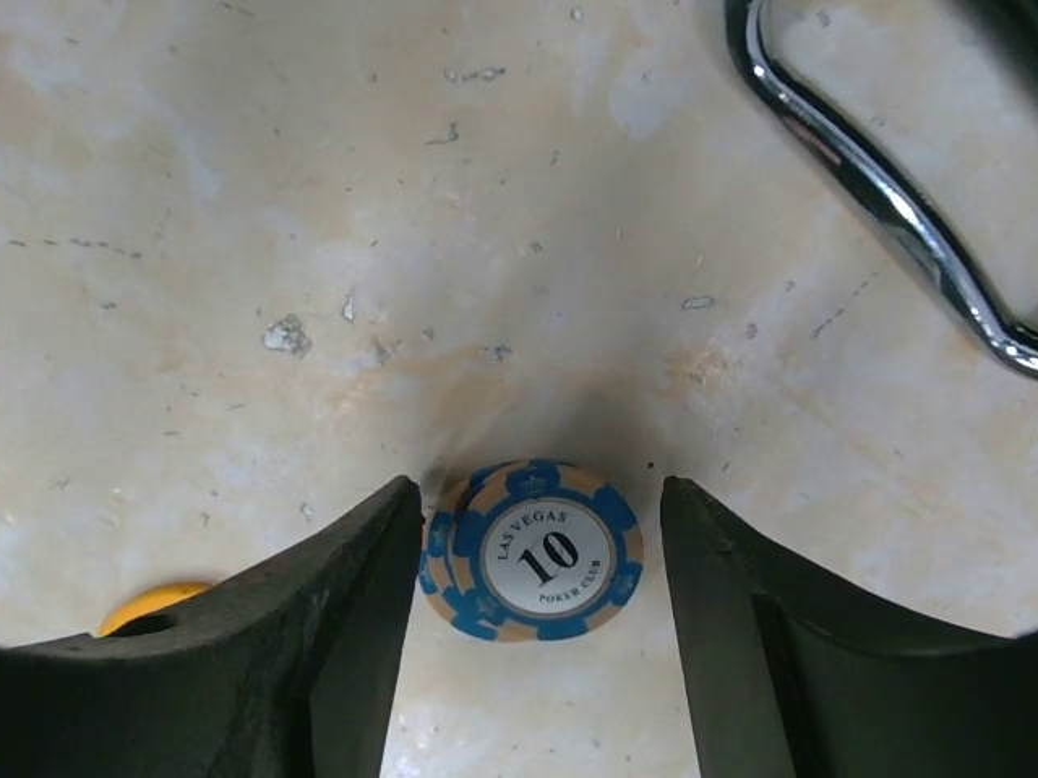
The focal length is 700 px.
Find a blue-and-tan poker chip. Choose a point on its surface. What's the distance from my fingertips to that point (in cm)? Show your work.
Where the fingertips would meet: pixel (544, 490), depth ≈ 14.9 cm
Blue-and-tan poker chip: pixel (531, 563), depth ≈ 14.5 cm
Forward = object depth − fingertip depth = 14.5 − 14.9 = -0.4 cm
Right of the fingertips ≈ -0.3 cm
Down from the fingertips ≈ 1.5 cm
Total distance = √(forward² + right² + down²) = √((-0.4)² + (-0.3)² + 1.5²) = 1.6 cm
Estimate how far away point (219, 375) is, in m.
0.146
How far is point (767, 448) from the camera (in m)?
0.154
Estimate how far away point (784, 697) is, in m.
0.072
